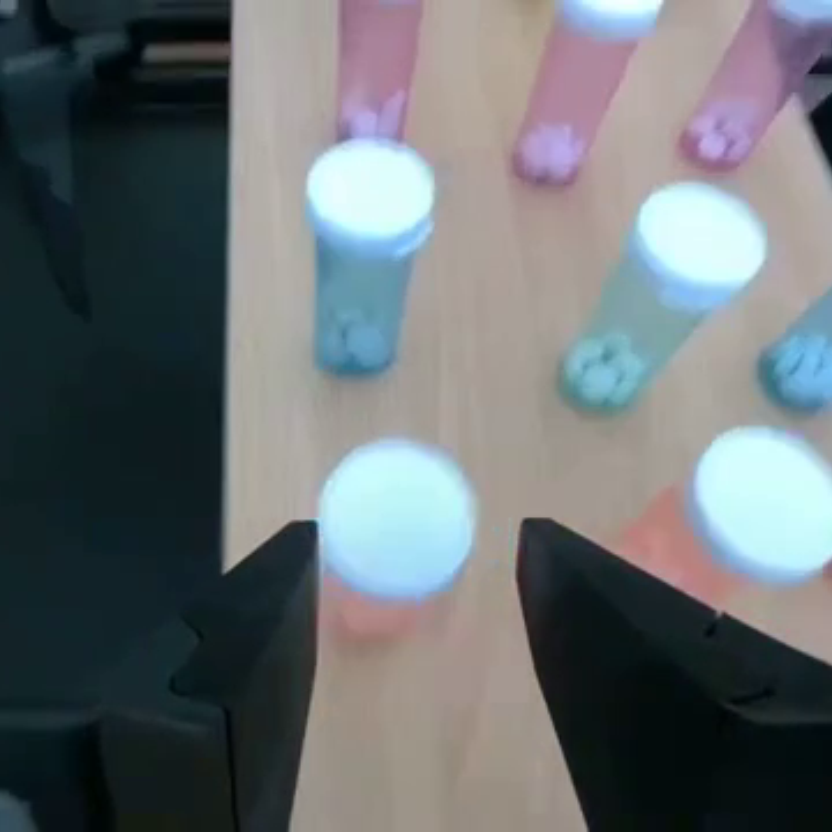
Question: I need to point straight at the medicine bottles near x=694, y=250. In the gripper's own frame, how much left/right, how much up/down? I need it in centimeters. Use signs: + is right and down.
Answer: [+6.3, -3.4]

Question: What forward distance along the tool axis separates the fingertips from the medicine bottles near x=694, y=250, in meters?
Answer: 0.063

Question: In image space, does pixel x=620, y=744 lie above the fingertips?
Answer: no

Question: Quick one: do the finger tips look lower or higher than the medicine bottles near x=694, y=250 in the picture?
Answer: lower

